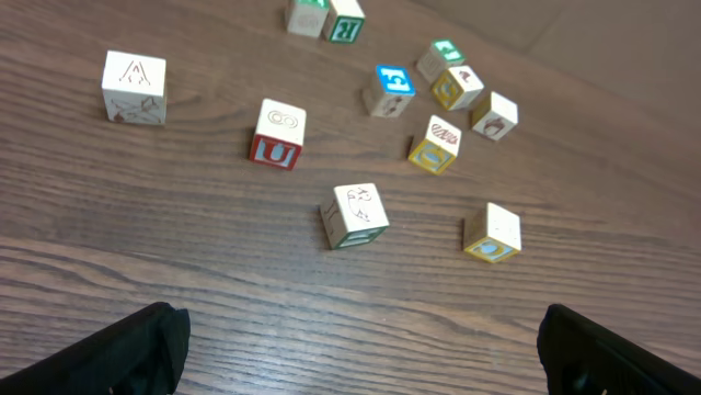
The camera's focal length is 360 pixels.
Along where the gripper points, the separation between its tips and the white-faced cube near (495,114) is 263 mm.
The side of the gripper that the white-faced cube near (495,114) is on is the right.
Counting only the direction the gripper points, the owl cube near (493,229) is ahead of the jaw tips by 145 mm.
Relative to the gripper, the owl cube near (493,229) is on the right.
